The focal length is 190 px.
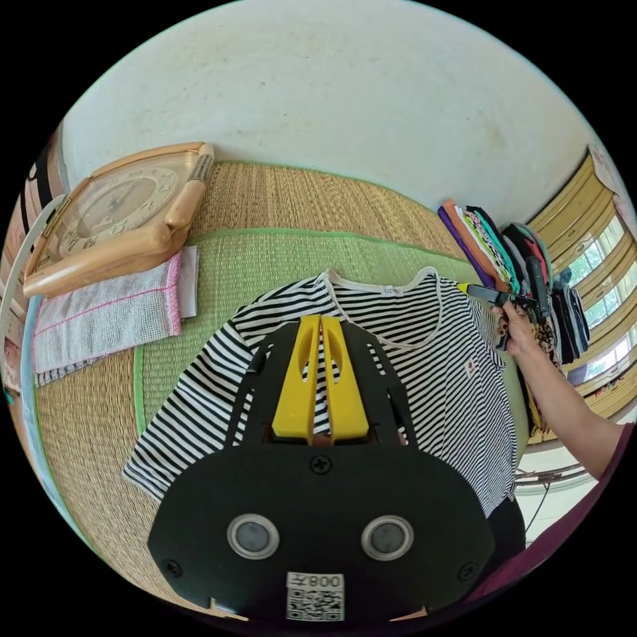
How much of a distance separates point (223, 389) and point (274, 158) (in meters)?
0.663

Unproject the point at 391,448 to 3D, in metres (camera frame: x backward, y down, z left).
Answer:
(-0.050, 0.041, -0.023)

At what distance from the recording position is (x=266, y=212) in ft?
1.188

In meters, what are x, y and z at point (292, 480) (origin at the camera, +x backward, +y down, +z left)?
(-0.043, 0.046, 0.008)

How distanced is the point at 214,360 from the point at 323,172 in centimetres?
67.7

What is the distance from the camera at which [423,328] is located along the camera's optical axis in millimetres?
378

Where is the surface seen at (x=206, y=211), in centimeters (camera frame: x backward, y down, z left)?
(-31.4, -24.2, 25.0)

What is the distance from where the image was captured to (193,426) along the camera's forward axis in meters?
0.179

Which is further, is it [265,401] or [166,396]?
[166,396]

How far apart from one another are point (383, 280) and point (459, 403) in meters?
0.340

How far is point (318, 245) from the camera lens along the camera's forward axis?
372 millimetres

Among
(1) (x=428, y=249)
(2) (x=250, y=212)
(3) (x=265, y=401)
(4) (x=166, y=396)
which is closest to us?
(3) (x=265, y=401)

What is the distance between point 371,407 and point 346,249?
379 millimetres

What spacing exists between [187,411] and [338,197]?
0.612 meters

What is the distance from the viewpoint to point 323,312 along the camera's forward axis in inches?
11.93

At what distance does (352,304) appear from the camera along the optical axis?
33.5cm

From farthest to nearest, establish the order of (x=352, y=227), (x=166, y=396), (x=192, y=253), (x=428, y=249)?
(x=428, y=249), (x=352, y=227), (x=192, y=253), (x=166, y=396)

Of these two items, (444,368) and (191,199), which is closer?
(191,199)

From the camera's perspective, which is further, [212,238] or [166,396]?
[212,238]

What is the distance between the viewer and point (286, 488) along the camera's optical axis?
4.0cm

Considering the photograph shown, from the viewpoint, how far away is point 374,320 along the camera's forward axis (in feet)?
1.111

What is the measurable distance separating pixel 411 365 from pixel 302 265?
11.02 inches

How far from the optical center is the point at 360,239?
0.422 metres
